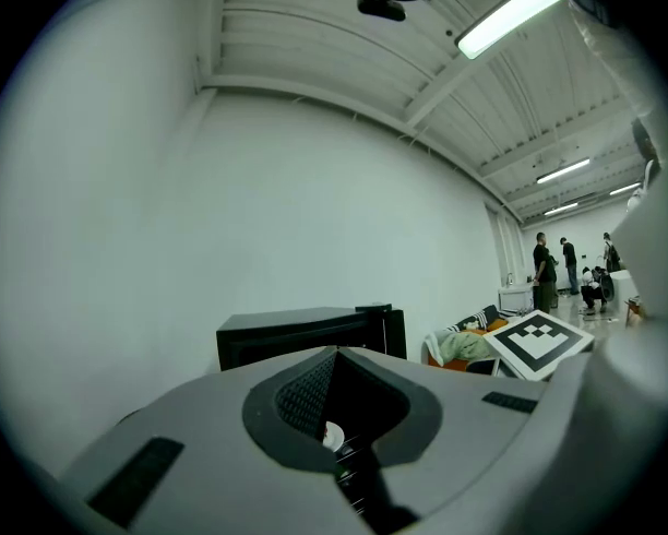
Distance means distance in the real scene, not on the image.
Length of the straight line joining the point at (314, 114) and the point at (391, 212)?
109.0 cm.
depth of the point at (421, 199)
142.5 cm.
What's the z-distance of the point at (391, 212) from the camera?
122.9 cm.
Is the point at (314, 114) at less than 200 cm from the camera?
Yes.
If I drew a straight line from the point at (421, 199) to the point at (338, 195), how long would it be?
91.4 cm.
